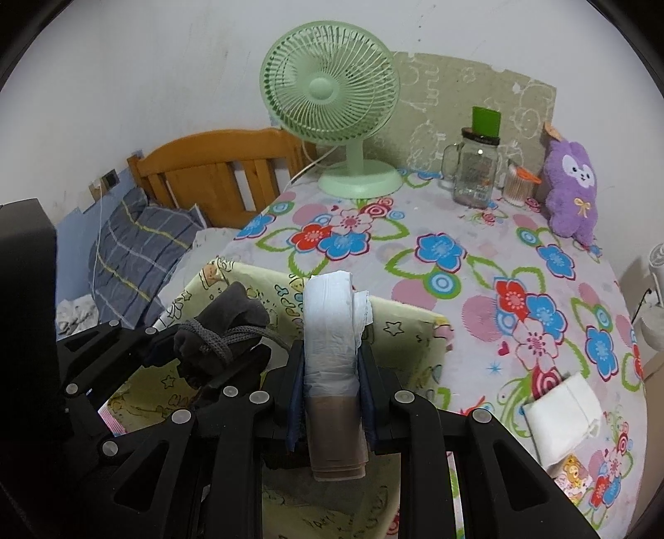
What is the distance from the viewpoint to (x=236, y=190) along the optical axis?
0.769 meters

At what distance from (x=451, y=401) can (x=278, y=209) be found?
0.408 metres

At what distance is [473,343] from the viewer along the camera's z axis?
230 millimetres

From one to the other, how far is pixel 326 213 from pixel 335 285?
0.324 metres

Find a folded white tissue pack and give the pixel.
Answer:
(565, 418)

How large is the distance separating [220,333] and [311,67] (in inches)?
13.99

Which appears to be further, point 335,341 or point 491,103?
point 491,103

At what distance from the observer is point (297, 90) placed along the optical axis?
0.947ft

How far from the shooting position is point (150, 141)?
73.7 centimetres

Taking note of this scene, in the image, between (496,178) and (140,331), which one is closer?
(140,331)

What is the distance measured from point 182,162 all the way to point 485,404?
3.357 ft

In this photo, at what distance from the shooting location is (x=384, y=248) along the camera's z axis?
0.343 metres

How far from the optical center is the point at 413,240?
0.350 metres

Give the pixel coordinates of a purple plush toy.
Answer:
(572, 187)

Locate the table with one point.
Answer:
(477,265)

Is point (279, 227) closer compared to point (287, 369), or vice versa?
point (287, 369)

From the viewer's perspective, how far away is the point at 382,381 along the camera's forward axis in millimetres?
89

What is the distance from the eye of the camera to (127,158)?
809 mm

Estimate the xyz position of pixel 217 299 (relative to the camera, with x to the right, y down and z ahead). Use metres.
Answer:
(-0.059, 0.008, 0.125)

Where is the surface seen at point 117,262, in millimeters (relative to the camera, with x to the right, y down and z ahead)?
(-779, -79, 695)

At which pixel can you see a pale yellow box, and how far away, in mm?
(410, 332), 161 mm
